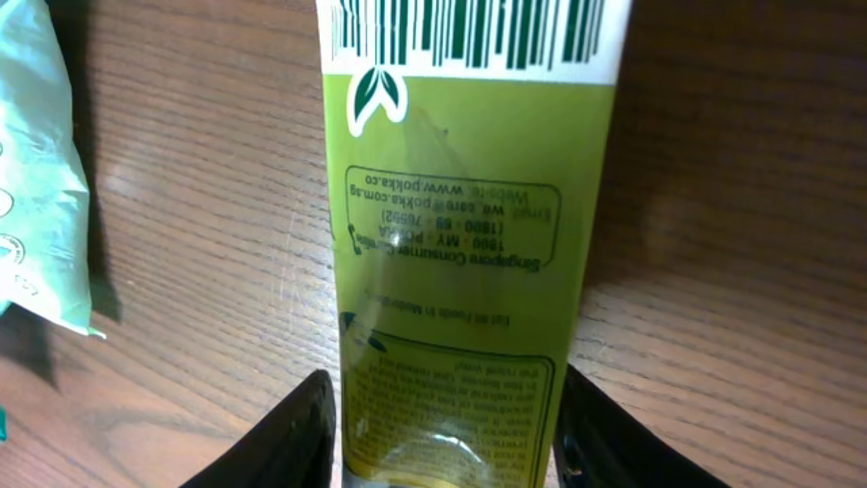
moving the package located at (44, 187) right: does that increase its distance from the gripper? Write 1 for yes and 0 for no.
0
The packet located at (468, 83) stays put; if you carried the package there, would you move it right or left across the image?
Right.
If the packet were pushed to the package, would it move closer to the viewer or farther from the viewer?
Farther.
